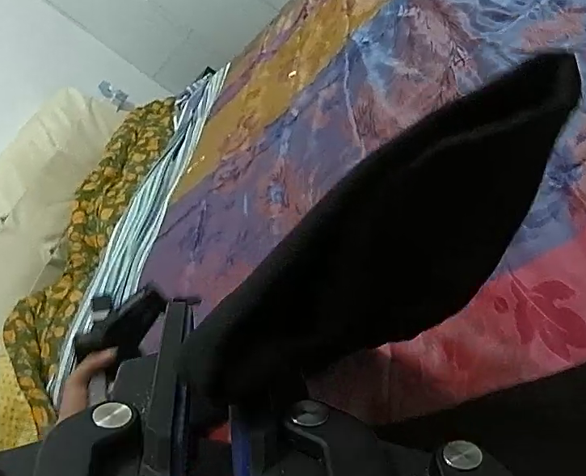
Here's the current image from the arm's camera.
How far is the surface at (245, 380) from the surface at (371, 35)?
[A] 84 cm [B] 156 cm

[A]

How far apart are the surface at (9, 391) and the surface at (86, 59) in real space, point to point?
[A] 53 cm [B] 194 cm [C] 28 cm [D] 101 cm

[B]

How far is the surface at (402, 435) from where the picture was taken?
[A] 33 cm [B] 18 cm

[A]

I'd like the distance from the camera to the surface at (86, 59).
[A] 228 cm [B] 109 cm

[A]

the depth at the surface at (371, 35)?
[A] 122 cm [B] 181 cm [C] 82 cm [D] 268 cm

[C]

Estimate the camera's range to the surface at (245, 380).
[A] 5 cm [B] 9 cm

[B]

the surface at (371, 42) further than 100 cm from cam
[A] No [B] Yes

[A]

